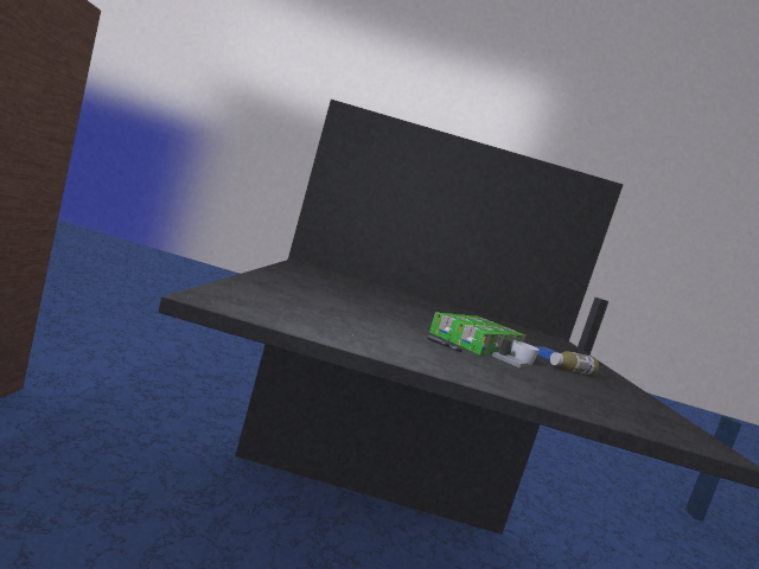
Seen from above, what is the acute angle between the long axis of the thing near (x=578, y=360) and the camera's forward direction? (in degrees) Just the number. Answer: 66
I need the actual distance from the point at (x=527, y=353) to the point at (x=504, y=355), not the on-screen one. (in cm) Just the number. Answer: 5.8
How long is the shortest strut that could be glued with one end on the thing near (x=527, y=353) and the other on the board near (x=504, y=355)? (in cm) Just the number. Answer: 1.3
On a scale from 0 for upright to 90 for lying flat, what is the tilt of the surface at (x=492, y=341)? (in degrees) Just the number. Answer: 0
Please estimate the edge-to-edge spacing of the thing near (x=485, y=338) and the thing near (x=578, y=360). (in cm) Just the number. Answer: 7.3
